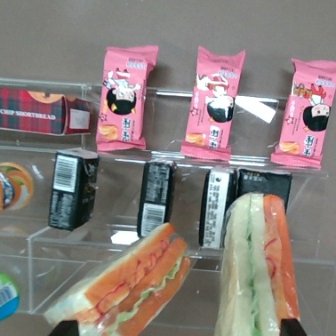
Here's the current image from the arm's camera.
1. Please say whether the sandwich at pixel (258, 290) lies to the right of the robot's hand.
Yes.
2. How far is the sandwich at pixel (258, 290) in front of your fingers, counting only the direction they point? (Unit: inches)
About 3.6 inches.
